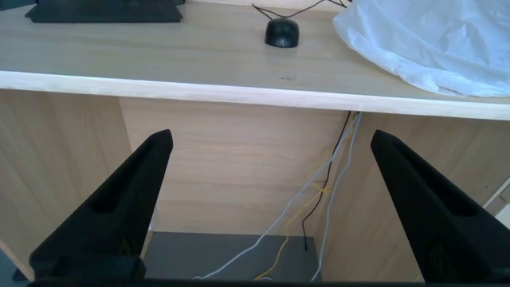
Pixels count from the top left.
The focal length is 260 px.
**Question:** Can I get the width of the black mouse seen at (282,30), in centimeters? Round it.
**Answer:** 5

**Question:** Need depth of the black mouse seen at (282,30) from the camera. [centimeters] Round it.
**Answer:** 38

